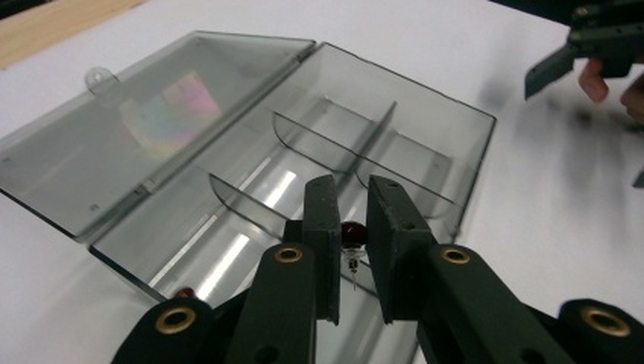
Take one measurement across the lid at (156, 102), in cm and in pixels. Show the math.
Actual size ≈ 20.4 cm
Endpoints: (27, 207), (241, 35)
Apparent size = sqrt((241 - 27)^2 + (207 - 35)^2) = 275 px
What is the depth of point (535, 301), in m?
0.182
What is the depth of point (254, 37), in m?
0.295
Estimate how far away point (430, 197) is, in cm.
20.6
